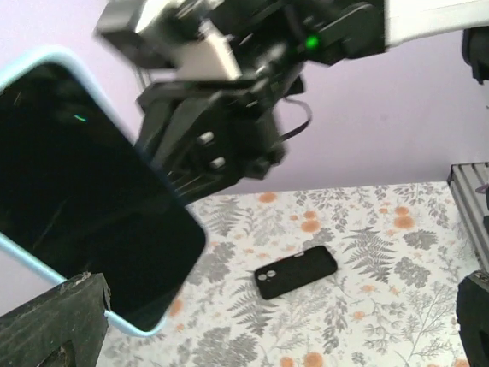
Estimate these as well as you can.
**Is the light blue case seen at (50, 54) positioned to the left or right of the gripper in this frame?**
left

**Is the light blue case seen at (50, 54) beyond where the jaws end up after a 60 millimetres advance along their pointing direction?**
yep

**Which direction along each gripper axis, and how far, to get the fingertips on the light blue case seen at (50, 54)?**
98 millimetres left, then 47 millimetres up, then 87 millimetres forward

